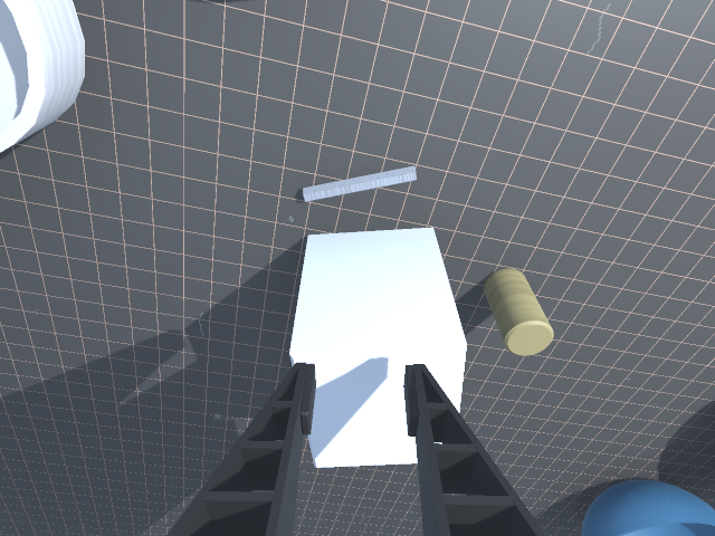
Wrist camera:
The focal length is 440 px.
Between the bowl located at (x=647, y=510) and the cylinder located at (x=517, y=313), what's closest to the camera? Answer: the cylinder
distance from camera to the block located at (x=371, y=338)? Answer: approximately 5.3 inches
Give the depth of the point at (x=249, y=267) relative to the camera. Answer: approximately 7.8 inches
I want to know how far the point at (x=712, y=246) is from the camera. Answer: approximately 7.7 inches
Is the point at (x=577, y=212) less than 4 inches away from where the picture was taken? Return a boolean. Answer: false
